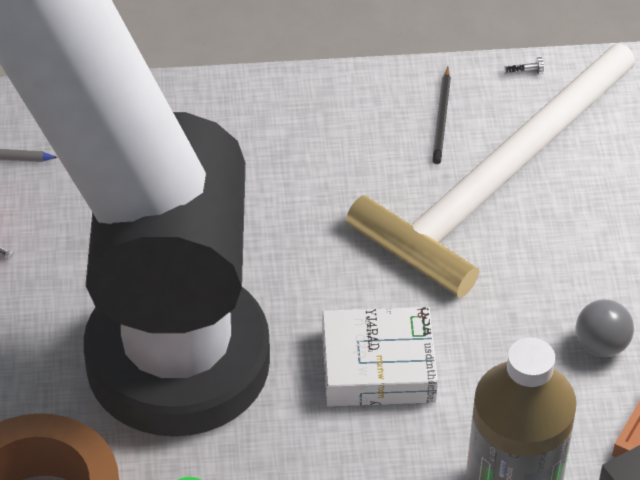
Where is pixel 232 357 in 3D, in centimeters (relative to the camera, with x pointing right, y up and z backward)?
(-6.3, -8.4, -145.5)

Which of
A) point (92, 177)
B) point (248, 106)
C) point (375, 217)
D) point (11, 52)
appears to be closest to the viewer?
point (11, 52)

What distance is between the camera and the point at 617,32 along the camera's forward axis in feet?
10.07

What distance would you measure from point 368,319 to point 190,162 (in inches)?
9.27

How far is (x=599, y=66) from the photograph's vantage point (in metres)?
1.66

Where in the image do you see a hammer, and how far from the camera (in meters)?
(483, 181), 1.582 meters

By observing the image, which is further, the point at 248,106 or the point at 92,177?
the point at 248,106

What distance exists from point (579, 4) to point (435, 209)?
1.61 meters

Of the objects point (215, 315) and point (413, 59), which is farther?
point (413, 59)

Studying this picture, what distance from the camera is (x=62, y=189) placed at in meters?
1.61

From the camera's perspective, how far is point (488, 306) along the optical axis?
153.2cm

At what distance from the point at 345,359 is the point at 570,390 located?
0.20m

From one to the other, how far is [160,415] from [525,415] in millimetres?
272

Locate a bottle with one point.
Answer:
(522, 418)

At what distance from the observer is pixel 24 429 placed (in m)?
1.40

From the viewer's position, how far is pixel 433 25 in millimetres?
3077

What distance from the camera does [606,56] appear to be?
5.484ft

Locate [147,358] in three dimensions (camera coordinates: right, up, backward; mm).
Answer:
(-122, -84, -1432)

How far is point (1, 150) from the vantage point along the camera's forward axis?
63.79 inches
